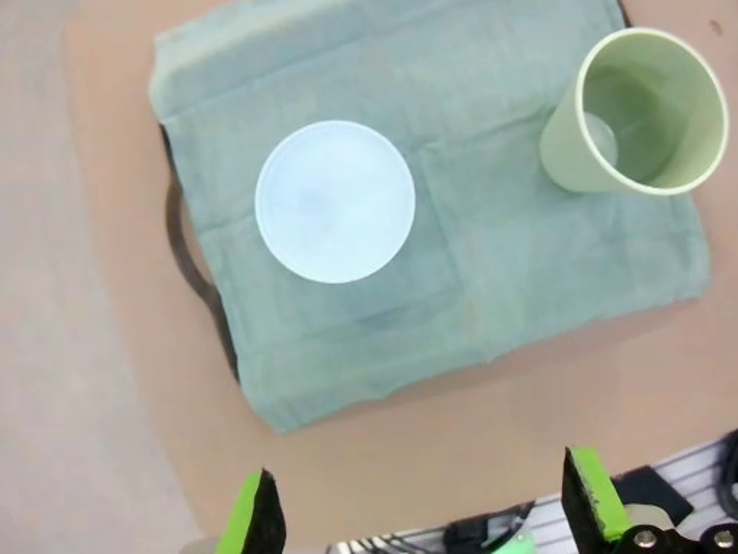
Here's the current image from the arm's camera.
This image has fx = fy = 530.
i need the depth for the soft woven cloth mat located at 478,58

About 15.3 inches

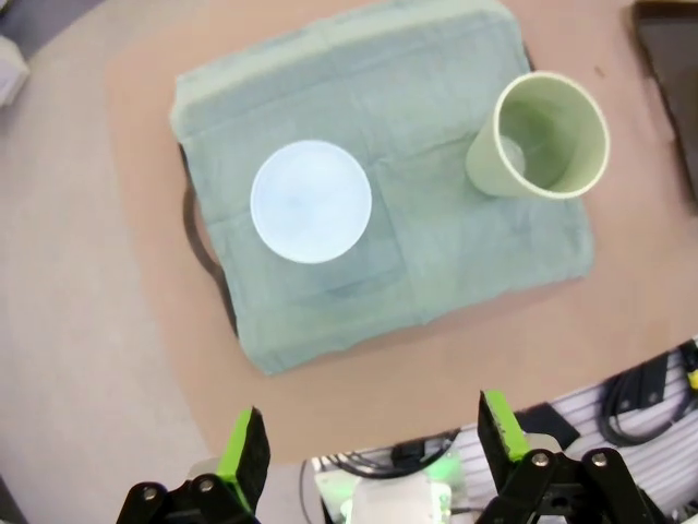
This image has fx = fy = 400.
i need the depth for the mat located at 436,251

About 15.5 inches

